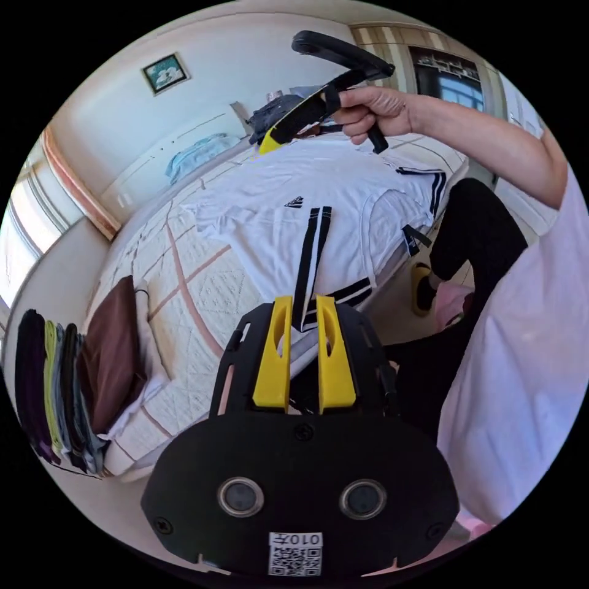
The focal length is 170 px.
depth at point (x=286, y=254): 233 millimeters
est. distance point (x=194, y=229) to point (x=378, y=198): 401 millimeters
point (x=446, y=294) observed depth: 400 millimeters
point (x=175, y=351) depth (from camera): 212 millimeters
